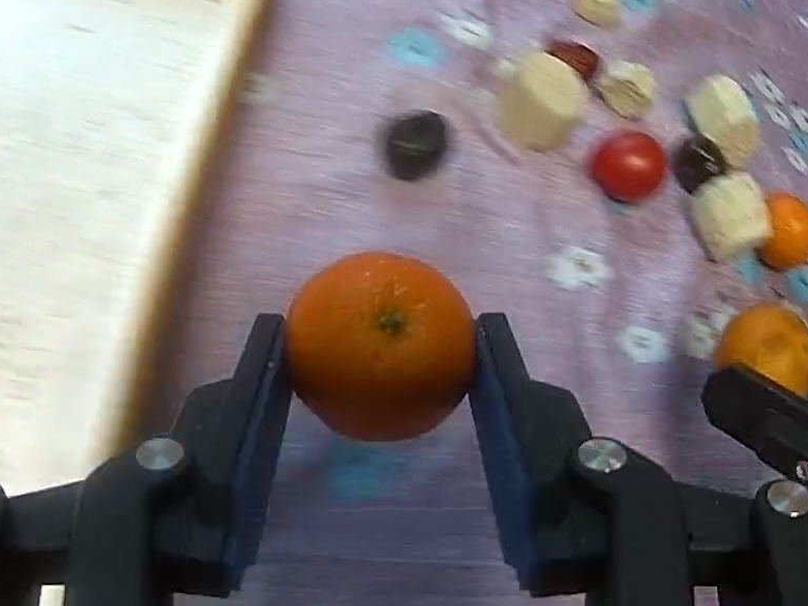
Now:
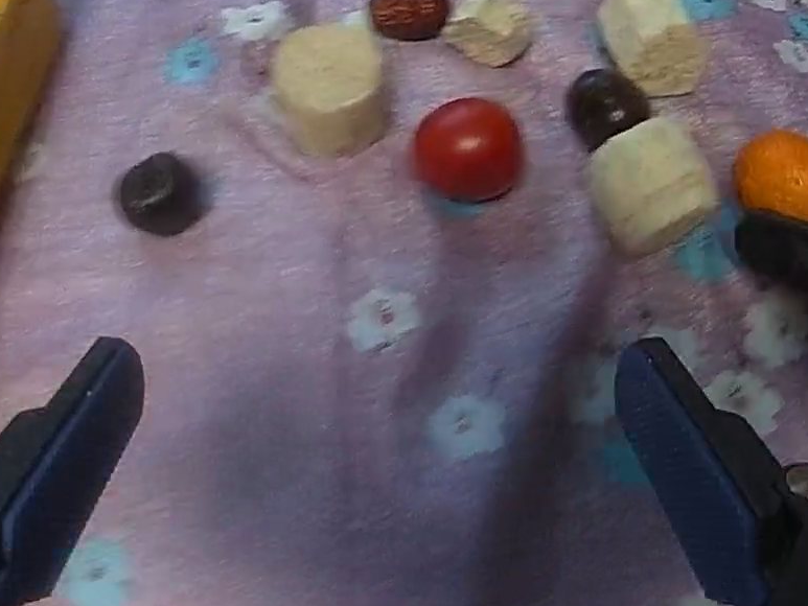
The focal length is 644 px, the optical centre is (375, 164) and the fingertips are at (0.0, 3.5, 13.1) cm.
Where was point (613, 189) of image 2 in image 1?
[714, 212]
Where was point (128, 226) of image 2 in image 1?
[377, 165]
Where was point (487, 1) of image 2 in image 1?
[635, 70]
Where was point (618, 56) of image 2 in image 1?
[703, 130]
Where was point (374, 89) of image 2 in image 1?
[585, 109]
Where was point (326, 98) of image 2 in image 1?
[559, 106]
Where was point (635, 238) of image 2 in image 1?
[722, 246]
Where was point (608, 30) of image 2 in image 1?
[698, 111]
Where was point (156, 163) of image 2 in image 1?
[429, 120]
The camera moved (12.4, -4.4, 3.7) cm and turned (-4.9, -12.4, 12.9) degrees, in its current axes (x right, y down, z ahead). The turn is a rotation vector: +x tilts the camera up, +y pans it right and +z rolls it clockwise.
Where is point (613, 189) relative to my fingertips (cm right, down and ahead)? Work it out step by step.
In image 1: (714, 212)
Lens distortion: too large to triangulate
Depth by eye ~ 16.4 cm
Right of the camera ~ 6.4 cm
Down from the camera ~ 0.6 cm
Offset = (right, down, depth) - fingertips = (6.4, 0.6, 16.4) - (0.0, 3.5, 13.1) = (6.4, -2.9, 3.3) cm
Would the fingertips close on that exact spot? no
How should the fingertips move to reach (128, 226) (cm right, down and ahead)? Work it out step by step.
In image 1: (377, 165)
Lens distortion: small
Corrected for the turn = (377, 165) rotated by (4.9, 12.4, -12.9) degrees = (512, 93)
Shift in x = 512 - 128 = 384 px
Pixels from centre = 512 - 375 = 137 px
Depth = (focal length * move right - pixels from centre * move ahead) / shift = (644 * 12.4 - 137 * 3.7) / 384 = (7985.6 - 506.9) / 384 = 7478.7 / 384 = 19.5 cm
Right of the camera ~ -7.9 cm
Down from the camera ~ 2.0 cm
Offset = (right, down, depth) - fingertips = (-7.9, 2.0, 19.5) - (0.0, 3.5, 13.1) = (-7.9, -1.5, 6.4) cm
Would the fingertips close on that exact spot? no
